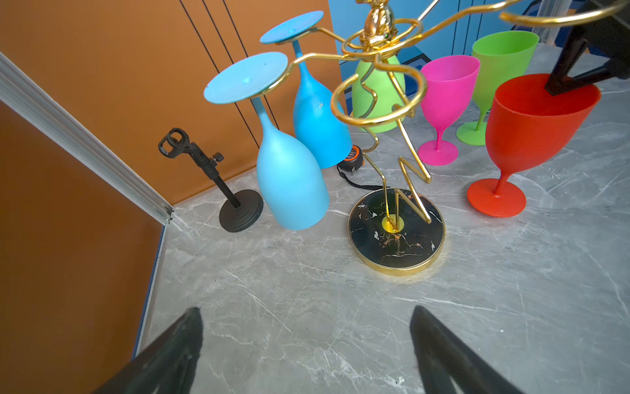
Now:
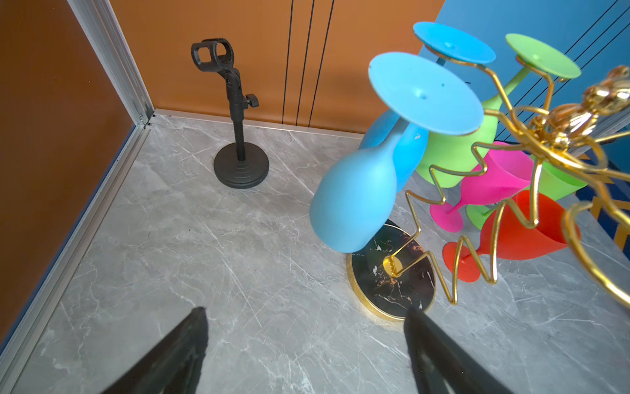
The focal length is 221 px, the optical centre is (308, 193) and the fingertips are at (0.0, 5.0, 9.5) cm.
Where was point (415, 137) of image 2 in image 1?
[318, 106]
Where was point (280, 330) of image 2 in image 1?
[308, 328]
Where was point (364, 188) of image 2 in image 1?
[274, 167]
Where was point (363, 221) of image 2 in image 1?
[296, 192]
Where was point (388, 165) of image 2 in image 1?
[276, 138]
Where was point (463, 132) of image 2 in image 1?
[269, 82]
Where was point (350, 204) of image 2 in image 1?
[275, 184]
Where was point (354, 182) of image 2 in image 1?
[266, 167]
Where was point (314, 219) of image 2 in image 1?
[275, 214]
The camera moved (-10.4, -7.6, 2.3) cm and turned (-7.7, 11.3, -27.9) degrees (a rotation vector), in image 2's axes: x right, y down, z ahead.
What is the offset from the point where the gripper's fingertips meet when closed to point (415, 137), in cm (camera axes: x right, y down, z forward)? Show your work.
Same point in image 1: (318, 106)
Lens distortion: small
Corrected for the turn = (318, 106) rotated by (7.7, -11.3, 27.9) degrees = (324, 77)
Parallax in x = 324 - 415 = -91 px
Pixels from centre = 324 - 308 = 16 px
Depth = (focal length · move right - pixels from centre · move ahead) / parallax = (221 · (-10.4) - 16 · 2.3) / (-91) = (-2298.4 - 36.8) / (-91) = -2335.2 / (-91) = 25.7 cm
Right of the camera ≈ 12.4 cm
Down from the camera ≈ -6.1 cm
From the fingertips = (right, down, depth) - fingertips = (12.4, -6.1, 25.7) - (0.0, 5.0, 9.5) = (12.4, -11.1, 16.2) cm
Would the fingertips close on that exact spot? no
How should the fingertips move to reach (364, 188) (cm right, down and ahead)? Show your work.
Same point in image 1: (274, 167)
Lens distortion: small
Corrected for the turn = (274, 167) rotated by (7.7, -11.3, 27.9) degrees = (253, 110)
Parallax in x = 253 - 364 = -111 px
Pixels from centre = 253 - 308 = -55 px
Depth = (focal length · move right - pixels from centre · move ahead) / parallax = (221 · (-10.4) - (-55) · 2.3) / (-111) = (-2298.4 - (-126.5)) / (-111) = -2171.9 / (-111) = 19.6 cm
Right of the camera = (x - centre x) · depth / focal length = (364 - 308) · 19.6 / 221 = 5.0 cm
Down from the camera = (y - centre y) · depth / focal length = (188 - 193) · 19.6 / 221 = -0.4 cm
From the fingertips = (right, down, depth) - fingertips = (5.0, -0.4, 19.6) - (0.0, 5.0, 9.5) = (5.0, -5.4, 10.1) cm
Would the fingertips close on that exact spot? no
